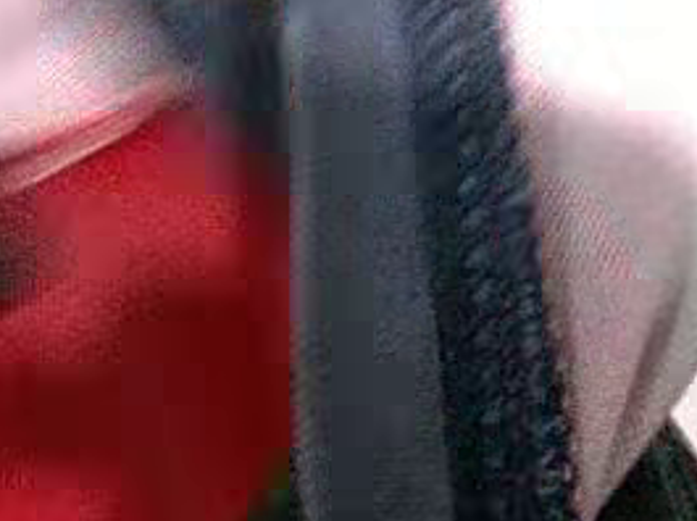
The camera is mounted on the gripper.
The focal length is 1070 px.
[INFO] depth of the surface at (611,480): 0.068 metres.
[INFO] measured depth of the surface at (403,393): 0.063 metres.
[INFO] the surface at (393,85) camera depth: 0.066 metres.
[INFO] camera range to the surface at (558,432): 0.064 metres.
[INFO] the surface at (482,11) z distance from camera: 0.068 metres.
